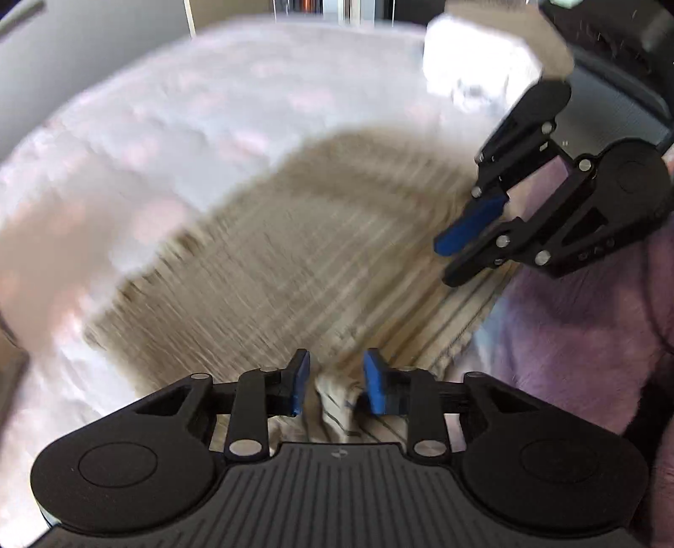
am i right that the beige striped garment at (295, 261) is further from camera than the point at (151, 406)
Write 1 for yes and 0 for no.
1
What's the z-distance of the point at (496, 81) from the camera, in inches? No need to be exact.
15 in.
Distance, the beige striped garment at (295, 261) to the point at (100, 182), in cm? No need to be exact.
40 cm.
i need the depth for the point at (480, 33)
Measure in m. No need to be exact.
0.39 m.
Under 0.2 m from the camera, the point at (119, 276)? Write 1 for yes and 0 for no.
0
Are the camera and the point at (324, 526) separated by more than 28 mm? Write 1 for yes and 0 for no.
1
